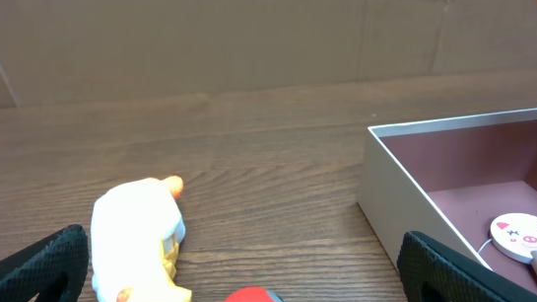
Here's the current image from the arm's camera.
Taken left-right from the claw, the pig-face rattle is located 24.1cm to the right.
The gripper's remaining advance to be level with the pig-face rattle is 13.7cm.
